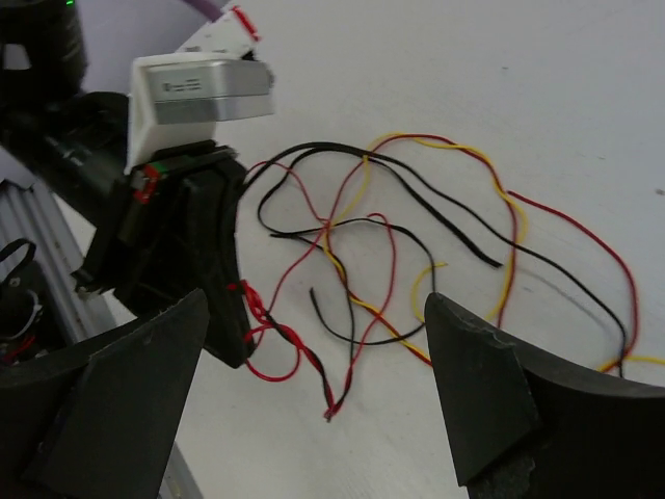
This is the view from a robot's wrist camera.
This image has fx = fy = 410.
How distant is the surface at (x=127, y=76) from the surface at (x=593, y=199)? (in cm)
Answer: Roughly 75.0 centimeters.
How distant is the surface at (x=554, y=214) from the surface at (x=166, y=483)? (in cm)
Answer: Roughly 44.3 centimeters.
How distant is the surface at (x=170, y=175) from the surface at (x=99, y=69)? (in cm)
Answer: Roughly 65.8 centimeters.
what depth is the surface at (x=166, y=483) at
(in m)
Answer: Depth: 0.386 meters.
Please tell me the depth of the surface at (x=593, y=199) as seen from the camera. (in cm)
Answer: It's 36.2 centimeters away.
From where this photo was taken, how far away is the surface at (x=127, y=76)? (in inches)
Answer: That's 28.3 inches.
